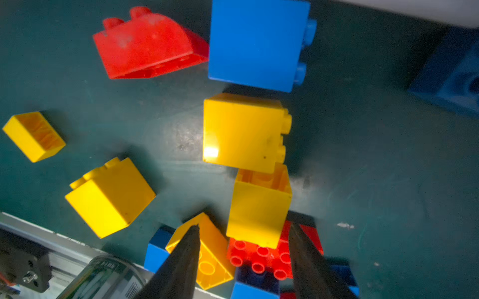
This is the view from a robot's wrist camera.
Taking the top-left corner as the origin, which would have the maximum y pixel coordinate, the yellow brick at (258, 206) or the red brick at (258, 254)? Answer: the red brick
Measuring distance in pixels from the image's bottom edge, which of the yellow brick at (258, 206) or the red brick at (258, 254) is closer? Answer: the red brick
